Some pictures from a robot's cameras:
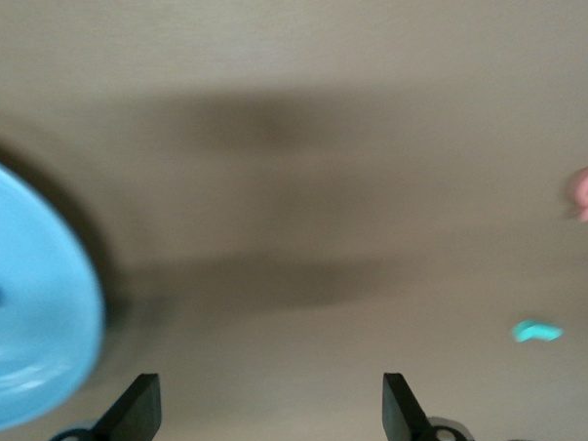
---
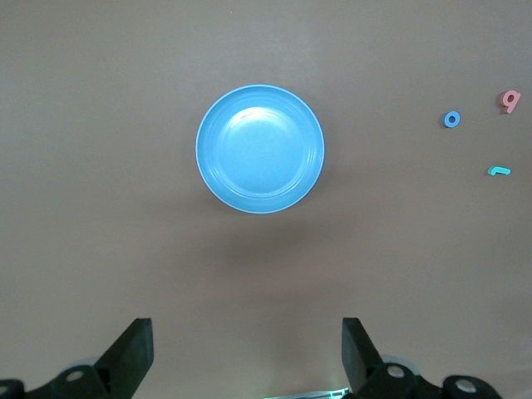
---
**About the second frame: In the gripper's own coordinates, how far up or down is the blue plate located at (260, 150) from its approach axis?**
Around 11.5 cm up, I think.

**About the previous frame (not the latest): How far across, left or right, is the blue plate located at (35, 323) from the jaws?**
Probably 14.7 cm left.

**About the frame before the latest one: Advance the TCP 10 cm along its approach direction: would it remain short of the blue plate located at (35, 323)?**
no

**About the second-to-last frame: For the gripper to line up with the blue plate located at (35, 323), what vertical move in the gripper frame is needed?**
It's 0.5 cm up.

